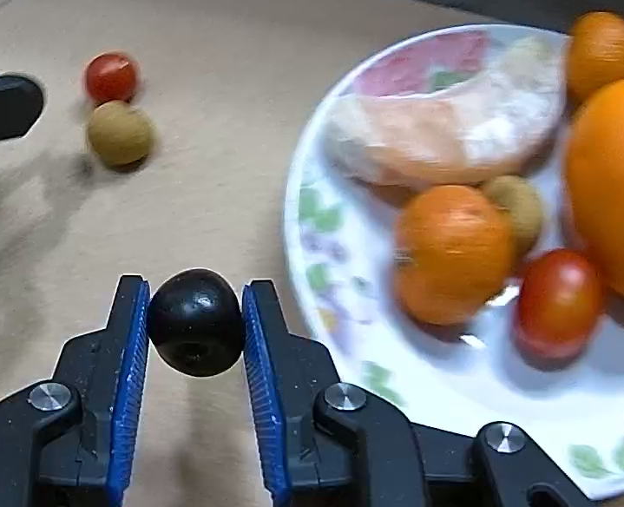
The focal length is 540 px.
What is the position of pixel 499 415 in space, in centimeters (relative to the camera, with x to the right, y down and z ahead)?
(5.6, 4.8, 14.4)

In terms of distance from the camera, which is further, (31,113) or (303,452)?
(31,113)

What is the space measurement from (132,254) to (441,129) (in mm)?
116

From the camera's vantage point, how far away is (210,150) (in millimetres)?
208

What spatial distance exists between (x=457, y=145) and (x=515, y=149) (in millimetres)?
24

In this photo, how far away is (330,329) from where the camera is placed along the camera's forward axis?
14.3 cm

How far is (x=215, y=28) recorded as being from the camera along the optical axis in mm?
244

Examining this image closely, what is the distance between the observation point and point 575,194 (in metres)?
0.159

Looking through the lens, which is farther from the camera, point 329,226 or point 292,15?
point 292,15

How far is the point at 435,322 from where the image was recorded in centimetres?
15.6

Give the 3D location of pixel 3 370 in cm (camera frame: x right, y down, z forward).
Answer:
(-10.3, 4.5, 16.1)

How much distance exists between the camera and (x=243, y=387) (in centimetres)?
16.3

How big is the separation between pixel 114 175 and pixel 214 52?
0.080 m

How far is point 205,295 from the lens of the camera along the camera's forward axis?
111mm

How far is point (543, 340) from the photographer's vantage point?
14.8 centimetres

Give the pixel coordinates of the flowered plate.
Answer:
[612,471]

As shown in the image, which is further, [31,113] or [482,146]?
[482,146]

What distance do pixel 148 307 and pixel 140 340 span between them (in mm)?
16
